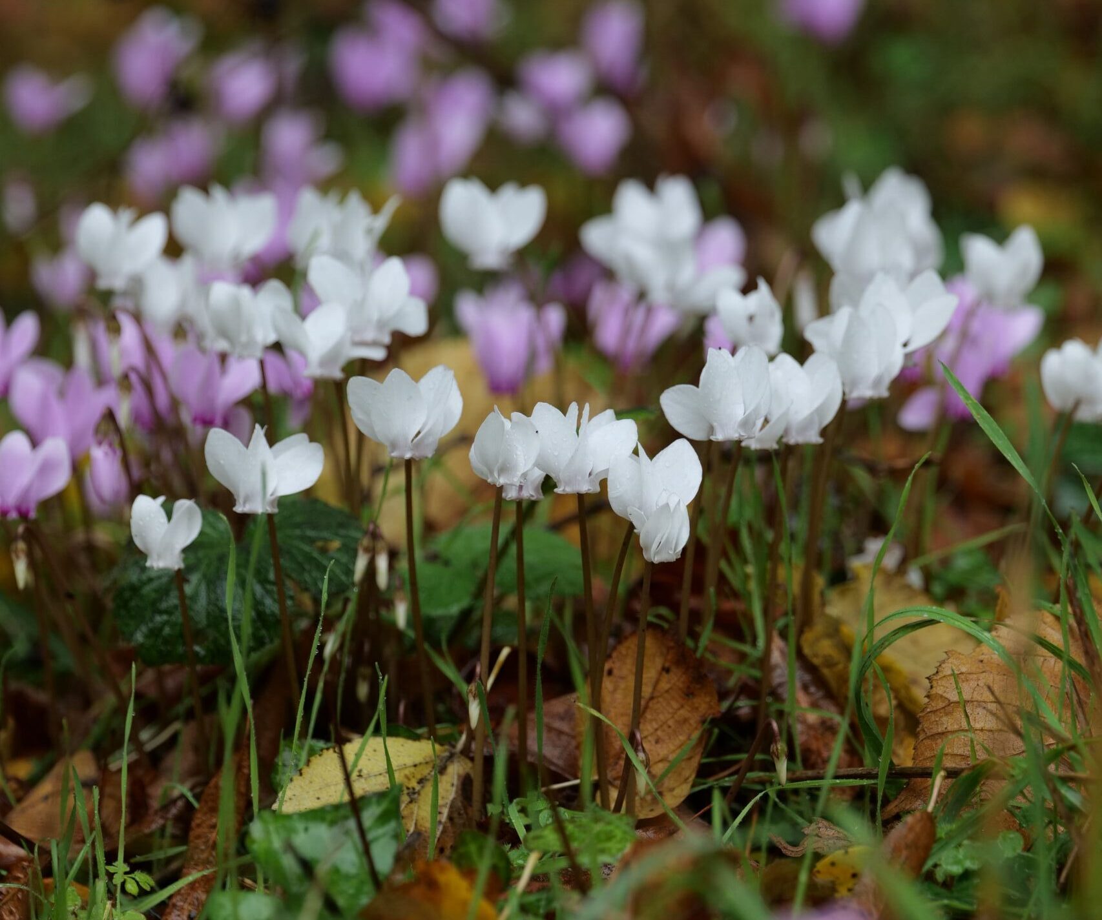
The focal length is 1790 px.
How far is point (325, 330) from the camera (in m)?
0.425
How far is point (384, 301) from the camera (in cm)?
44.1
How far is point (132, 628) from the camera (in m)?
0.435
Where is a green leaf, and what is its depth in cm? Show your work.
Position in the image: (207, 582)
Edges: (119, 628), (362, 529)
Span in pixels = √((362 - 119)² + (628 - 529)²) = 262 px
Actual span ≈ 6.4 cm
Depth = focal length × actual span / span in pixels = 1790 × 6.4 / 262 = 43.7 cm
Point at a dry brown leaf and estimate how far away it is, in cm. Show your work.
Position in the image: (989, 702)
Edges: (884, 810), (1073, 629)
Span in pixels = √((1073 - 884)² + (810 - 629)²) = 262 px
Actual span ≈ 6.1 cm
Depth = focal length × actual span / span in pixels = 1790 × 6.1 / 262 = 41.7 cm
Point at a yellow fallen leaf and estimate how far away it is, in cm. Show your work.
Position in the image: (378, 779)
Edges: (292, 776), (460, 790)
Span in pixels = √((460 - 292)² + (790 - 776)²) = 169 px
Actual span ≈ 3.9 cm
Depth = focal length × actual span / span in pixels = 1790 × 3.9 / 169 = 41.3 cm
